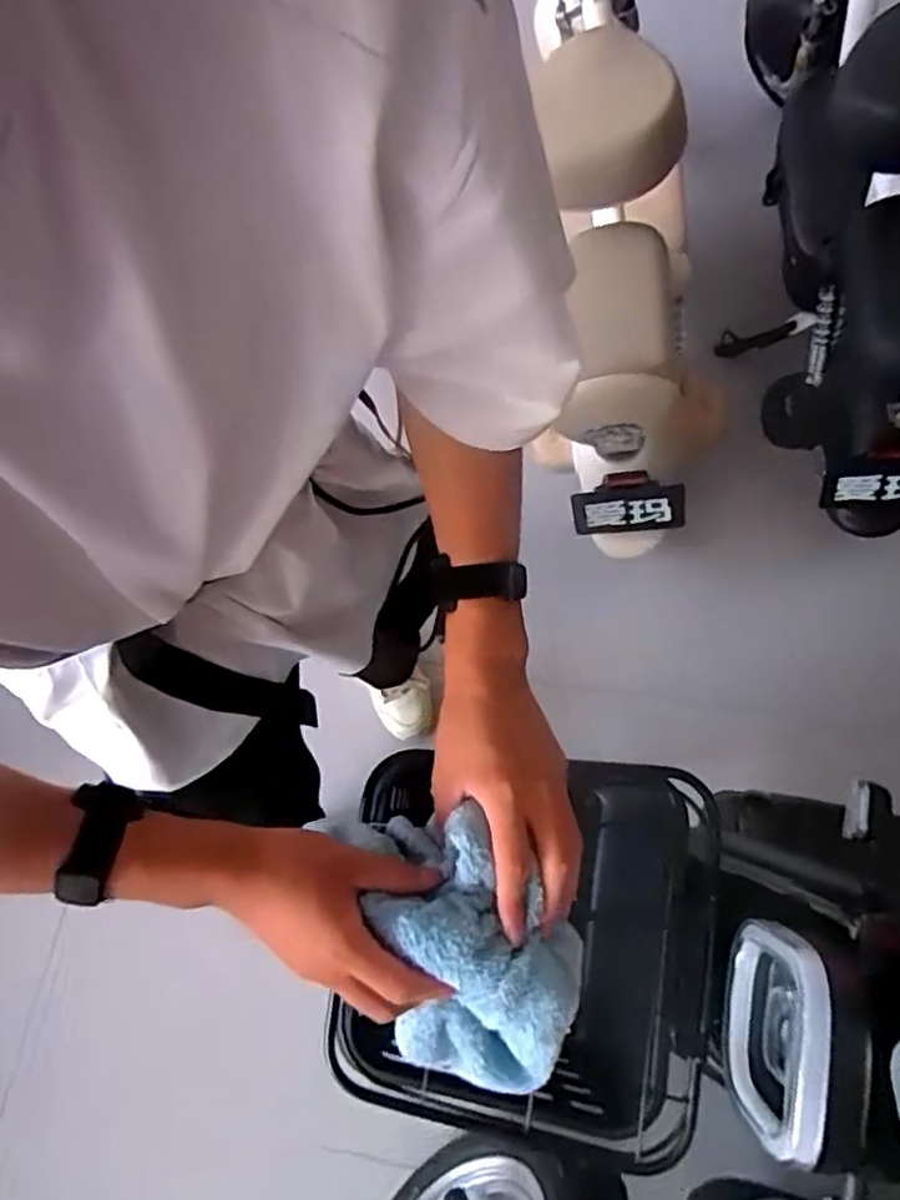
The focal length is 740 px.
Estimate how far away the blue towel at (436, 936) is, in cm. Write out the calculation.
Edge pixels: (401, 816), (513, 1094)
Physical span ≈ 17.5 cm
Span in the image = √((513 - 401)² + (1094 - 816)²) = 300 px
Distance from the camera = focal length × physical span / span in the image = 740 × 17.5 / 300 = 43.2 cm
